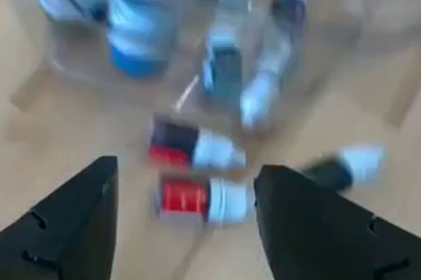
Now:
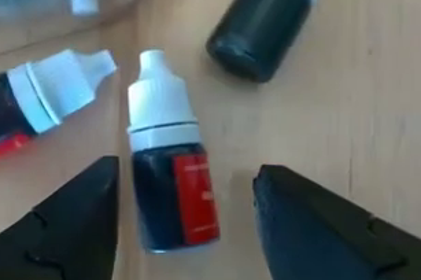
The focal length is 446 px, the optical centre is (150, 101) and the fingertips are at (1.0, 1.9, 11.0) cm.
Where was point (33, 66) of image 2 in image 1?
[211, 133]
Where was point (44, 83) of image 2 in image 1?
[214, 144]
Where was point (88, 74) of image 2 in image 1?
[232, 155]
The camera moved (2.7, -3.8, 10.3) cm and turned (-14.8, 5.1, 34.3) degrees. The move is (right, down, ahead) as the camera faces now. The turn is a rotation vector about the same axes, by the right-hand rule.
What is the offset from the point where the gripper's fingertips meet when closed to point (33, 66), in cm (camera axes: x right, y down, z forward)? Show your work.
Same point in image 1: (211, 133)
Lens distortion: small
Corrected for the turn = (211, 133) rotated by (14.8, -5.1, -34.3) degrees = (147, -5)
Shift in x = 147 - 33 = 114 px
Pixels from centre = 147 - 150 = -3 px
Depth = (focal length · move right - pixels from centre · move ahead) / shift = (446 · 2.7 - (-3) · 10.3) / 114 = (1204.2 - (-30.9)) / 114 = 1235.1 / 114 = 10.8 cm
Right of the camera = (x - centre x) · depth / focal length = (33 - 150) · 10.8 / 446 = -2.8 cm
Down from the camera = (y - centre y) · depth / focal length = (66 - 101) · 10.8 / 446 = -0.8 cm
From the fingertips = (right, down, depth) - fingertips = (-2.8, -0.8, 10.8) - (1.0, 1.9, 11.0) = (-3.8, -2.7, -0.2) cm
Between the fingers? no
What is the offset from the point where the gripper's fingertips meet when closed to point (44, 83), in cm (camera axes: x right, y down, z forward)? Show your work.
Same point in image 1: (214, 144)
Lens distortion: small
Corrected for the turn = (214, 144) rotated by (14.8, -5.1, -34.3) degrees = (156, 2)
Shift in x = 156 - 44 = 112 px
Pixels from centre = 156 - 150 = 6 px
Depth = (focal length · move right - pixels from centre · move ahead) / shift = (446 · 2.7 - 6 · 10.3) / 112 = (1204.2 - 61.8) / 112 = 1142.4 / 112 = 10.2 cm
Right of the camera = (x - centre x) · depth / focal length = (44 - 150) · 10.2 / 446 = -2.4 cm
Down from the camera = (y - centre y) · depth / focal length = (83 - 101) · 10.2 / 446 = -0.4 cm
From the fingertips = (right, down, depth) - fingertips = (-2.4, -0.4, 10.2) - (1.0, 1.9, 11.0) = (-3.4, -2.3, -0.8) cm
Between the fingers? no
